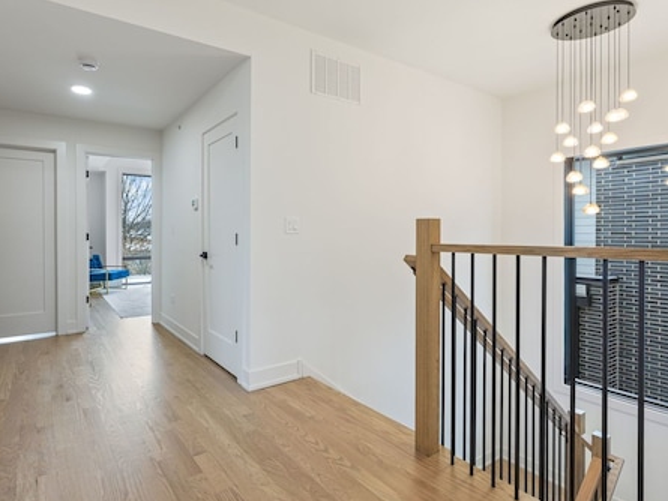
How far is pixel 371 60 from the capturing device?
353 cm

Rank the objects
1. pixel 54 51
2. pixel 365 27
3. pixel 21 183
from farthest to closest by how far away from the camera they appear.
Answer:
pixel 21 183 > pixel 365 27 > pixel 54 51

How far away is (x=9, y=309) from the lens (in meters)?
3.76

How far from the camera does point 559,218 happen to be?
4.47 meters

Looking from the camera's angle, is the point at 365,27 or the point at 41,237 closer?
the point at 365,27

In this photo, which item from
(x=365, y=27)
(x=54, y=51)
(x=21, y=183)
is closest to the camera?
(x=54, y=51)

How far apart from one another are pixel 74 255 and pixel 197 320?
164 cm

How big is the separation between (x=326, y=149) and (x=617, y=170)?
9.71ft

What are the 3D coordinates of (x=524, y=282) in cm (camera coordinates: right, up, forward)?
(201, -34, 464)

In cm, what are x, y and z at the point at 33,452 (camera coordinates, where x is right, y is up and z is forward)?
(-150, -101, 188)

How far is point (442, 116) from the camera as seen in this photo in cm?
421

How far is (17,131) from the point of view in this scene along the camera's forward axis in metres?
3.63

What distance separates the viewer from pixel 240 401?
263 centimetres

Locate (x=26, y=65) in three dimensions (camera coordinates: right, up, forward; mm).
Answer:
(-2266, 1365, 2670)

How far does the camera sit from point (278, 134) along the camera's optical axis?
2904 millimetres

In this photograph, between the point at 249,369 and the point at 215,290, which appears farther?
the point at 215,290

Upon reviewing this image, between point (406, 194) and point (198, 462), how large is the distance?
2.81m

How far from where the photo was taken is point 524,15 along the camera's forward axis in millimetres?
3081

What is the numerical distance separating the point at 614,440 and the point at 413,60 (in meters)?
3.97

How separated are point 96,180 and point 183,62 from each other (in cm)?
684

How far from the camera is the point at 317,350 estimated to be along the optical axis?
10.5 feet

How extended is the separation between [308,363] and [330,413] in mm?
637

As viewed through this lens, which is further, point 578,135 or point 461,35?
point 578,135
